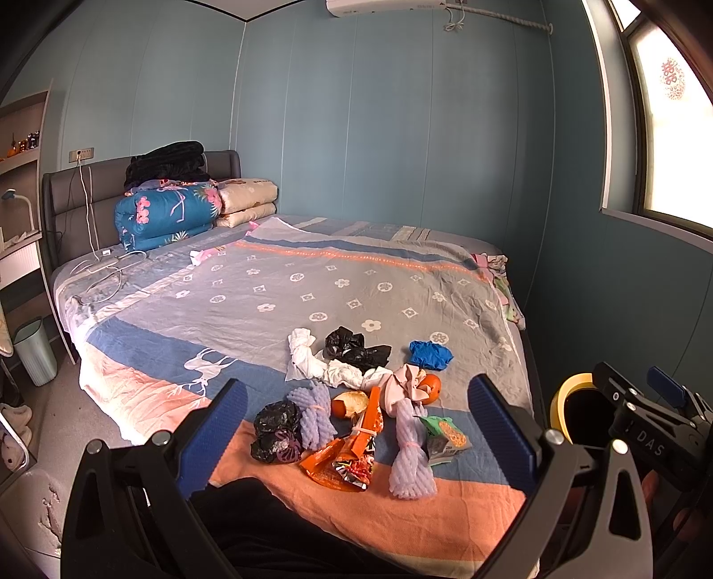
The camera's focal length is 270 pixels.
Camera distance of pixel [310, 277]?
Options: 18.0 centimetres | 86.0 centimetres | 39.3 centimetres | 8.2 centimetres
86.0 centimetres
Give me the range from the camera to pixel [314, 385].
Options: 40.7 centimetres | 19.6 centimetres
40.7 centimetres
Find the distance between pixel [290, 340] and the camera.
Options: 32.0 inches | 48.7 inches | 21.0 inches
21.0 inches
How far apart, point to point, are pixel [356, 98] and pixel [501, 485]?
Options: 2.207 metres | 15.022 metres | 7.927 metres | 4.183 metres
2.207 metres
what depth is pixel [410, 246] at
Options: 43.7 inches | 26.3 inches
43.7 inches
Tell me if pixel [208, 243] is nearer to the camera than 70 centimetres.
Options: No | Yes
No
